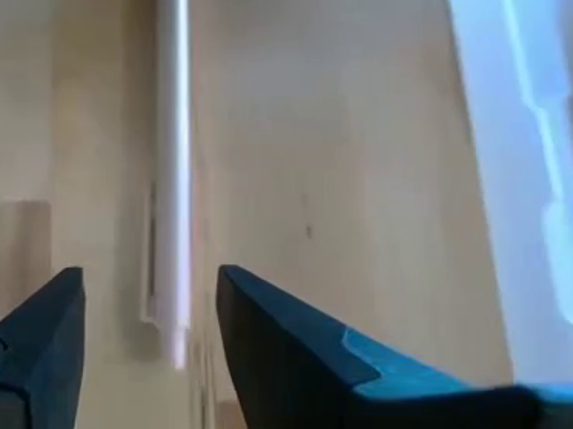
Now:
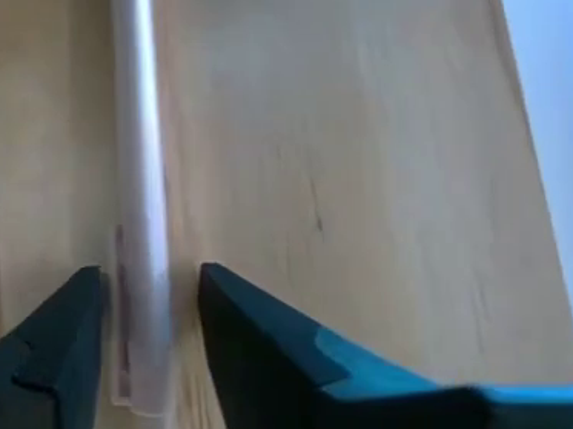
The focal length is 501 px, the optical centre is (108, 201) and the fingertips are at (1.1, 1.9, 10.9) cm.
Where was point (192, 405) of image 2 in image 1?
[201, 364]
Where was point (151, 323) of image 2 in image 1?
[174, 284]
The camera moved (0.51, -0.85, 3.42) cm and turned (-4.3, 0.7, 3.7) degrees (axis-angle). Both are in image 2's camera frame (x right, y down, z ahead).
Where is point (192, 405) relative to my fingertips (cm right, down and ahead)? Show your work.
Match in image 1: (201, 364)
Lens distortion: small
With the camera's turn undone = (201, 364) rotated by (4.3, -0.7, -3.7) degrees = (202, 317)
Shift in y = 317 - 405 = -88 px
Pixels from centre = 317 - 201 = 116 px
Depth = (focal length * move down - pixels from centre * move ahead) / shift = (501 * (-0.85) - 116 * 3.42) / (-88) = (-425.85 - 396.72) / (-88) = -822.57 / (-88) = 9.3 cm
Right of the camera = (x - centre x) * depth / focal length = (192 - 108) * 9.3 / 501 = 1.6 cm
Down from the camera = (y - centre y) * depth / focal length = (405 - 201) * 9.3 / 501 = 3.8 cm
Offset = (right, down, depth) - fingertips = (1.6, 3.8, 9.3) - (1.1, 1.9, 10.9) = (0.5, 1.9, -1.6) cm
Between the fingers? maybe
